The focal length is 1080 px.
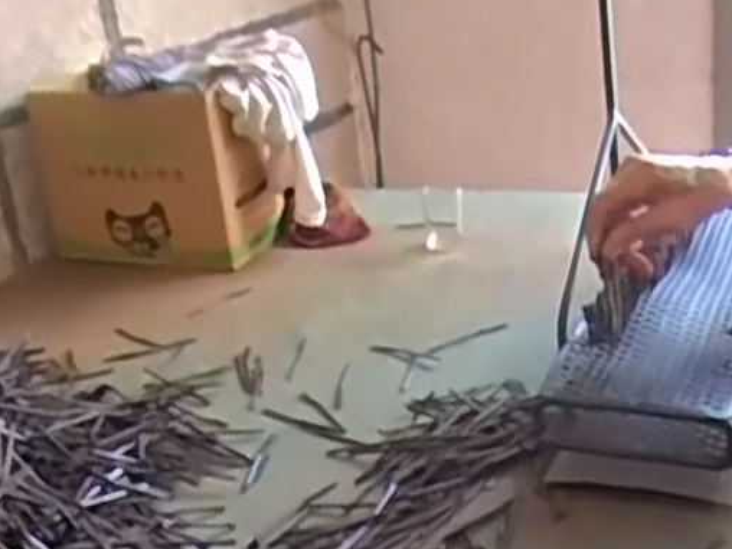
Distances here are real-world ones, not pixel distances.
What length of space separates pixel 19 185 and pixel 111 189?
159mm

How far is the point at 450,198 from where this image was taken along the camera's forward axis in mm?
1515

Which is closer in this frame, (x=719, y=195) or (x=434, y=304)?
(x=719, y=195)

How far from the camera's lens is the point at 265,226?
5.027 ft

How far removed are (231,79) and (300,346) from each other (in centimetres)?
40.4

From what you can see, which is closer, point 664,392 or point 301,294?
point 664,392

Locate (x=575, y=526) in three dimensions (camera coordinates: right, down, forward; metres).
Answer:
(0.160, 0.192, 0.820)

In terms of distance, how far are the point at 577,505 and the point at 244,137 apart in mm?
769

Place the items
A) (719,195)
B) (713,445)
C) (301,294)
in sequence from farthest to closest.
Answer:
(301,294), (719,195), (713,445)

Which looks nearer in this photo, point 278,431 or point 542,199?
point 278,431

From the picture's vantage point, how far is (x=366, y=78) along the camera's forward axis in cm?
240.6

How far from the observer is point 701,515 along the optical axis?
31.58 inches

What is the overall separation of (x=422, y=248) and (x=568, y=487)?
62.1 centimetres

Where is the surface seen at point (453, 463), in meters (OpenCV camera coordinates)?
(0.071, 0.155, 0.882)

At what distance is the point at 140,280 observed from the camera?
1.471 m

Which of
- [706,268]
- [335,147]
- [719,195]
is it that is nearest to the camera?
[719,195]

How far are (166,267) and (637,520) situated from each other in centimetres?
87.7

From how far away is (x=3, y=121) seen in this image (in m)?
1.506

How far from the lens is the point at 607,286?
909 mm

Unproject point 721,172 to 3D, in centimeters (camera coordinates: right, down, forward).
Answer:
(29.5, -8.5, 89.5)

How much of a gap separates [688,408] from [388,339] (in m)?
0.473

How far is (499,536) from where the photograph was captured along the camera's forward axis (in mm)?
796

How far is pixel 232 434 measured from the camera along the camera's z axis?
1.016m
